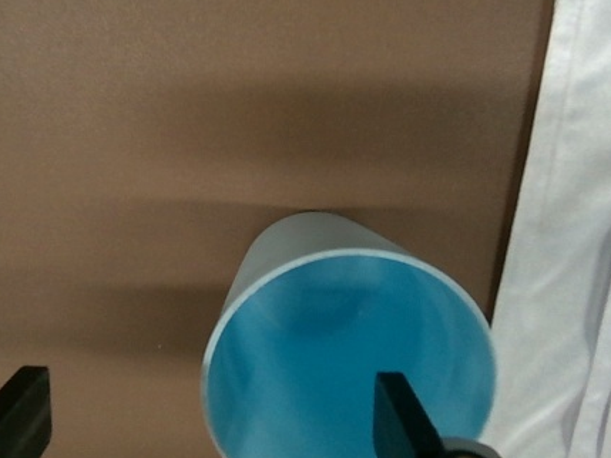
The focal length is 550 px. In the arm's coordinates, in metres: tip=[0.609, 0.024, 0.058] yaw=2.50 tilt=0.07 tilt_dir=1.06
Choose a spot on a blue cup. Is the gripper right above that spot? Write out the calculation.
Blue cup: pixel (331, 306)
Going straight down, the gripper lands at: (213, 396)
Error right in the image ≈ 0.045 m
Error up in the image ≈ 0.004 m
Image right, in the arm's axes = (cos(yaw), sin(yaw)) = (cos(2.50), sin(2.50)) = (-0.801, 0.598)
Image up, in the arm's axes = (-sin(yaw), cos(yaw)) = (-0.598, -0.801)
Move = error right * image right + error up * image up = 0.045 * (-0.801, 0.598) + 0.004 * (-0.598, -0.801) = (-0.038, 0.024) m
Target = tip + move = (0.609, 0.024) + (-0.038, 0.024) = (0.571, 0.048) m
Distance to move = sqrt((-0.038)^2 + 0.024^2) = 0.045 m
Lined up (within 0.02 m)? 0.045 >= 0.02, so no
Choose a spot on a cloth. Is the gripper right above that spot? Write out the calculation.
Cloth: pixel (596, 317)
Going straight down, the gripper lands at: (213, 396)
Error right in the image ≈ 0.153 m
Error up in the image ≈ -0.003 m
Image right, in the arm's axes = (cos(yaw), sin(yaw)) = (cos(2.50), sin(2.50)) = (-0.801, 0.598)
Image up, in the arm's axes = (-sin(yaw), cos(yaw)) = (-0.598, -0.801)
Move = error right * image right + error up * image up = 0.153 * (-0.801, 0.598) + (-0.003) * (-0.598, -0.801) = (-0.121, 0.094) m
Target = tip + move = (0.609, 0.024) + (-0.121, 0.094) = (0.488, 0.118) m
Distance to move = sqrt((-0.121)^2 + 0.094^2) = 0.153 m
Lined up (within 0.02 m)? 0.153 >= 0.02, so no
